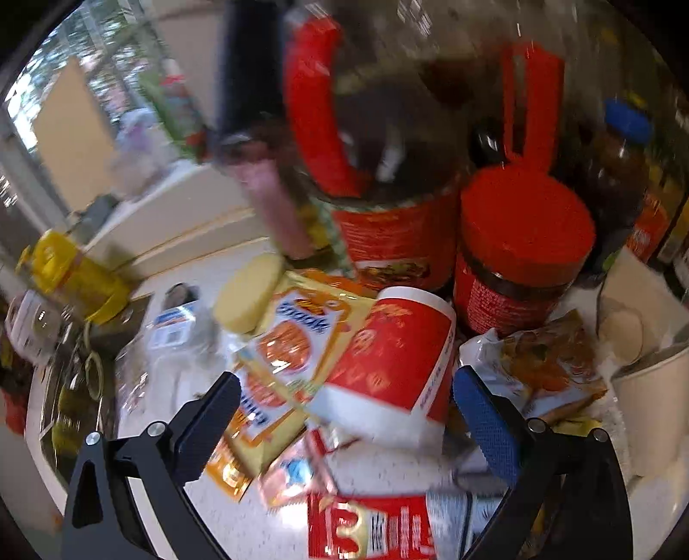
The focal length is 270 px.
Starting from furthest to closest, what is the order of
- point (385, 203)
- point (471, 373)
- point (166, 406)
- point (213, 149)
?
point (166, 406) → point (213, 149) → point (385, 203) → point (471, 373)

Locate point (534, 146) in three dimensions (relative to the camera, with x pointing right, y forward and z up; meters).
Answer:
(0.114, 0.111, 0.093)

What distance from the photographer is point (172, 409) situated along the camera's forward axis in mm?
229

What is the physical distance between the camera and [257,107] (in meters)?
0.171

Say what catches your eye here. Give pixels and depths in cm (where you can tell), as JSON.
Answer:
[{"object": "tipped red-and-white paper cup", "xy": [388, 366], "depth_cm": 12.2}, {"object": "white cup", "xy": [655, 405]}, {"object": "large red-handled jug", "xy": [388, 164], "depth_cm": 10.8}]

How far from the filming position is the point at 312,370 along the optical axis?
0.571 ft

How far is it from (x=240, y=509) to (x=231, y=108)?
34.1cm

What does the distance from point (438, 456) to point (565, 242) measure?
0.518ft

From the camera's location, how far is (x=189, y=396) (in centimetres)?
23.3

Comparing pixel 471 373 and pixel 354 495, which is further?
pixel 354 495

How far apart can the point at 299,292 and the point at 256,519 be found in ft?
0.653

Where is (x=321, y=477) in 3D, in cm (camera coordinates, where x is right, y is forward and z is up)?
(-1.9, 16.3, -13.1)

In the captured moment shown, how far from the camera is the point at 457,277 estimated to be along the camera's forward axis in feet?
0.528

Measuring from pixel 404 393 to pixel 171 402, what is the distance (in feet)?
0.865

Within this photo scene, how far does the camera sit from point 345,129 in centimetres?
8.8

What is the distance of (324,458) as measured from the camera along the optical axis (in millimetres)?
173

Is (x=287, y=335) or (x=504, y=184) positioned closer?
(x=504, y=184)

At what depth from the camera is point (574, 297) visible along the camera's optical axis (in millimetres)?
180
